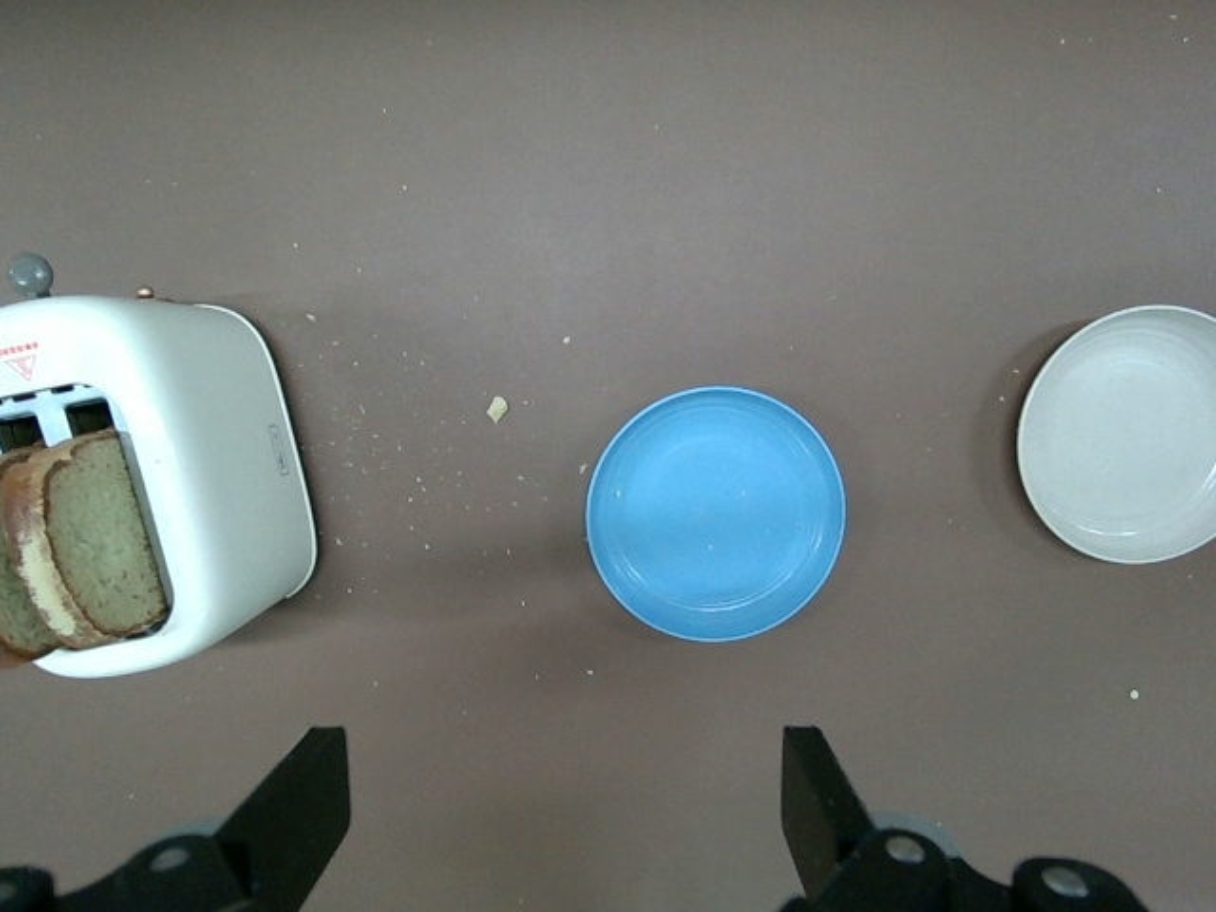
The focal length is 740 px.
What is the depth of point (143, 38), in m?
0.533
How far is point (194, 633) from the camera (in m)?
0.431
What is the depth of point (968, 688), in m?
0.607
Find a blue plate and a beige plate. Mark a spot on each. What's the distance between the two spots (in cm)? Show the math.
Blue plate: pixel (713, 513), depth ≈ 57.8 cm
Beige plate: pixel (1125, 432), depth ≈ 56.3 cm
Difference in the image plane ≈ 32.4 cm
Depth difference = 57.8 - 56.3 = 1.5 cm
Distance = √(difference in the image plane² + depth difference²) = √(32.4² + 1.5²) = 32.4 cm
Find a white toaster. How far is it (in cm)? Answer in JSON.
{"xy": [209, 475], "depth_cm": 43.9}
